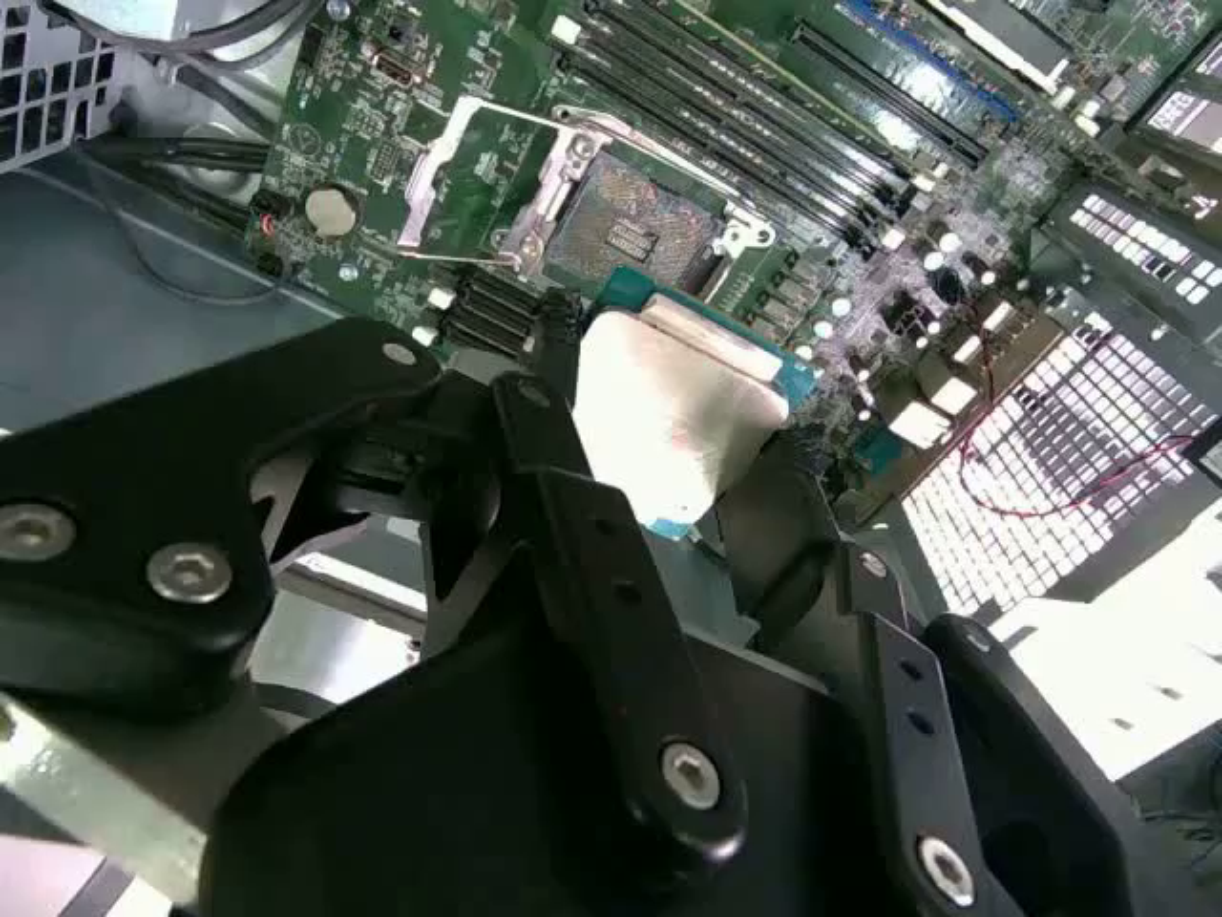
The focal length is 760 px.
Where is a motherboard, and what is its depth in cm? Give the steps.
Pixel: (833, 170)
Endpoints: (249, 233), (1028, 233)
Size in pixels = 1028 - 249 = 779 px
Real size ≈ 32.6 cm
Depth = focal length · real size / size in pixels = 760 · 32.6 / 779 = 31.8 cm
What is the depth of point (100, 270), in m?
0.278
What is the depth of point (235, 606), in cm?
6.0
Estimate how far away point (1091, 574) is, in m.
0.238
